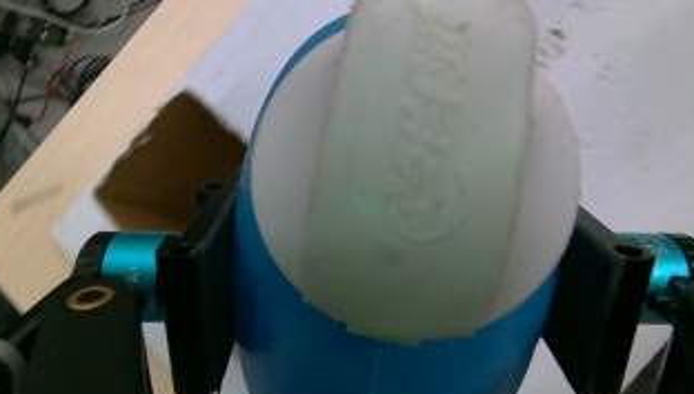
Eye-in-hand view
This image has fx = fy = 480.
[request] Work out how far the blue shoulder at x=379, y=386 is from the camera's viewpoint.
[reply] About 80 millimetres.
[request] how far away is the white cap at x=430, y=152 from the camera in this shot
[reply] About 61 millimetres.
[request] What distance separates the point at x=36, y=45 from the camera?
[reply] About 1296 millimetres.
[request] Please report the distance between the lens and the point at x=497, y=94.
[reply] About 62 millimetres.
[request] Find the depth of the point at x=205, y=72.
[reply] About 498 millimetres.
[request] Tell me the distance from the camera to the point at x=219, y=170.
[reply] About 447 millimetres.
